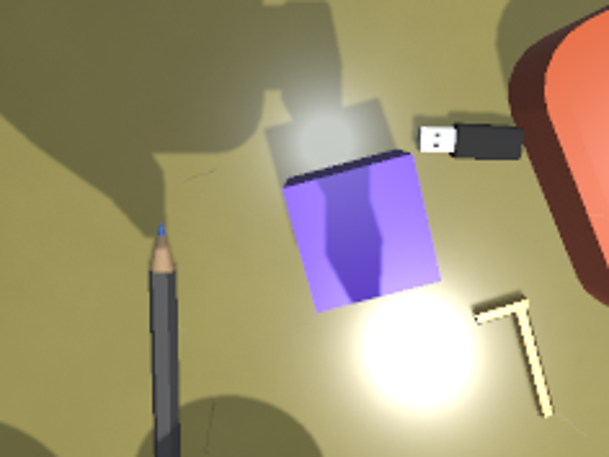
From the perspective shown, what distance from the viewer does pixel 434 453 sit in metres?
0.250

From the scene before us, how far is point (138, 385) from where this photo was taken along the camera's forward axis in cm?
24.8

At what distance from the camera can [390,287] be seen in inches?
7.87

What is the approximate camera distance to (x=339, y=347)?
244mm

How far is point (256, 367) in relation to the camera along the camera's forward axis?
9.69 inches

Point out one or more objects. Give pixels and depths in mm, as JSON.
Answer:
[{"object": "plug", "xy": [473, 140], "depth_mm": 221}, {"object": "block", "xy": [362, 228], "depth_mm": 197}, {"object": "hex key", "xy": [525, 342], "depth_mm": 237}, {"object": "pencil", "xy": [166, 375], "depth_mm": 237}]
